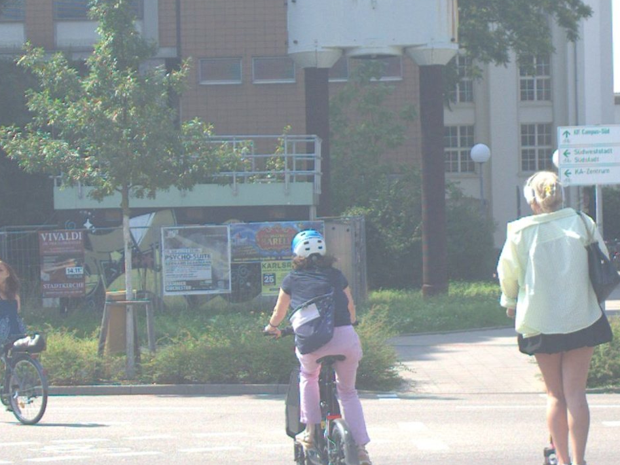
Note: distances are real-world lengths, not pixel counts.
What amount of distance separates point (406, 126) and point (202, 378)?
26523mm

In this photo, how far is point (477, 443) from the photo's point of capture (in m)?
18.9

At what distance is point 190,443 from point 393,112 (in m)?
49.4

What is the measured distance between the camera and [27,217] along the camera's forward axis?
49.2 metres

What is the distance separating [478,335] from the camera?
36379mm

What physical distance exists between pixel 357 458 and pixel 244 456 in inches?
199

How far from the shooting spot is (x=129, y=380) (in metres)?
29.7

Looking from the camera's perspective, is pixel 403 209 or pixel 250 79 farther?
pixel 250 79

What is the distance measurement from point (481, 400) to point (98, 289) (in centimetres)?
1551

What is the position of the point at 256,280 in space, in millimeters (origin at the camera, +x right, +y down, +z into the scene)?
(-977, 871, 40709)

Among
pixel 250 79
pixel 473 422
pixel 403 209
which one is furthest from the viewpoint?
pixel 250 79

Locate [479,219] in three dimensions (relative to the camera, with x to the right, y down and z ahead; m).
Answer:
(4.06, -0.32, 53.89)

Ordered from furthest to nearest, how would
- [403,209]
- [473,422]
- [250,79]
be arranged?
1. [250,79]
2. [403,209]
3. [473,422]

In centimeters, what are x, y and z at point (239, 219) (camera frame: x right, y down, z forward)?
(-125, -23, 3984)

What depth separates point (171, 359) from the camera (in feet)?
99.1

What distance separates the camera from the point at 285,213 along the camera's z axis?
134 ft

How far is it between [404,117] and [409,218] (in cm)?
528

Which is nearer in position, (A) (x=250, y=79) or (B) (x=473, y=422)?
(B) (x=473, y=422)

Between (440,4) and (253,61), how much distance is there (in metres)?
22.2

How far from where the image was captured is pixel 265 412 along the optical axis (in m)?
23.8

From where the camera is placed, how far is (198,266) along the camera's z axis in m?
39.8

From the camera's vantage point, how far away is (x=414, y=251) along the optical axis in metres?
50.2
